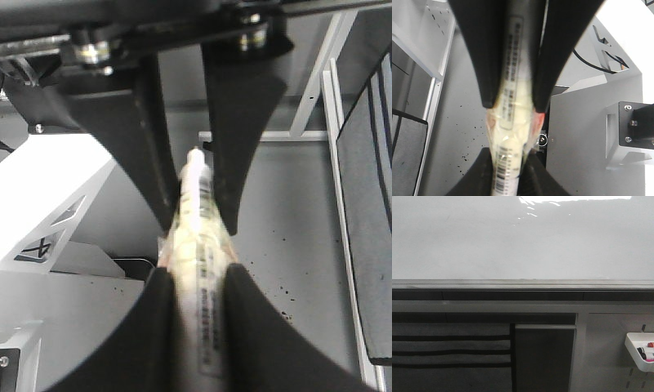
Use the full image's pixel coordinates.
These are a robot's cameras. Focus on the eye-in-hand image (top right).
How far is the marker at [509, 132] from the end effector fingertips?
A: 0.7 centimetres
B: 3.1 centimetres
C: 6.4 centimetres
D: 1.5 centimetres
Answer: B
